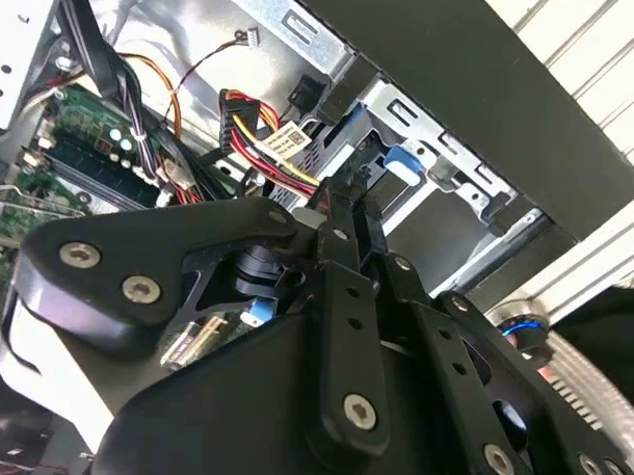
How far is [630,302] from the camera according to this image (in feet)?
2.28

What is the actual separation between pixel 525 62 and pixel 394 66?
45 mm

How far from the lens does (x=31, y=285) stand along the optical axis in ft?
0.21

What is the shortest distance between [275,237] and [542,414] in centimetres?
7.4

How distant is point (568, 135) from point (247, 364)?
5.85 inches

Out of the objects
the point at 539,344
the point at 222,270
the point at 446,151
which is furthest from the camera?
the point at 539,344

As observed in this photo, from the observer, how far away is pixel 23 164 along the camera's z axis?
316 mm

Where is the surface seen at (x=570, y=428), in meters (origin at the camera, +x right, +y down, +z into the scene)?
(0.053, 0.040, 0.086)

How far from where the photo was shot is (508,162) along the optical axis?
0.524 ft

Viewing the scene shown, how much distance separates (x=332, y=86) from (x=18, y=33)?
10.8 cm

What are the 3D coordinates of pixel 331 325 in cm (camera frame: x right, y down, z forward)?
(0.3, 1.7, 7.8)

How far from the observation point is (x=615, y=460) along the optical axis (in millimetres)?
84

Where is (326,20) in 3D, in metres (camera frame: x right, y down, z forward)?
(0.003, -0.069, 0.129)

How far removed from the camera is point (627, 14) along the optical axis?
29.3 centimetres

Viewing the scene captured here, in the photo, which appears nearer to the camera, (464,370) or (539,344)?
(464,370)

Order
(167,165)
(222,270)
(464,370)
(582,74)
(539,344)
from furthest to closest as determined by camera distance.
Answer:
(539,344)
(582,74)
(167,165)
(222,270)
(464,370)

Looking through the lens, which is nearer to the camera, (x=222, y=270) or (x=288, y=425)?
(x=288, y=425)

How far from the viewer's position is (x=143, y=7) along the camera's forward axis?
27.4cm

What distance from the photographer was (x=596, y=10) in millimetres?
291

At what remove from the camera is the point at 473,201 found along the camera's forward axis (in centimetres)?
18.7

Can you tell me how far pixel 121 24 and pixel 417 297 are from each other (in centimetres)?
22.2

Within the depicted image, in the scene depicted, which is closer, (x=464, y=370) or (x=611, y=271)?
(x=464, y=370)

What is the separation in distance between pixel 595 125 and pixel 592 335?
70.8cm
